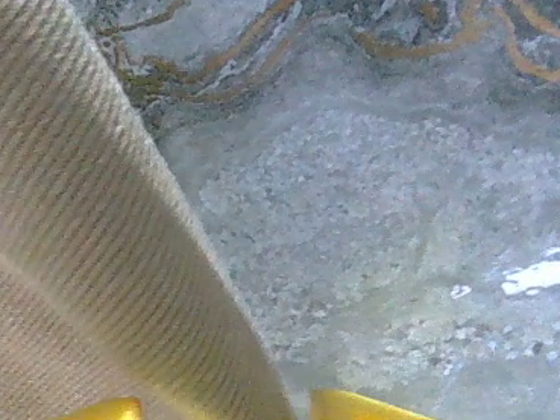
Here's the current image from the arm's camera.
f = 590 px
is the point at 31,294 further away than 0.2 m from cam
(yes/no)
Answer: no
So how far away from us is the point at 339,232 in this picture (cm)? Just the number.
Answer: 10.2
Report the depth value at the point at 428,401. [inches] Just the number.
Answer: 4.4
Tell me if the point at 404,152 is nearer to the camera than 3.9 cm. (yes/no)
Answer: no
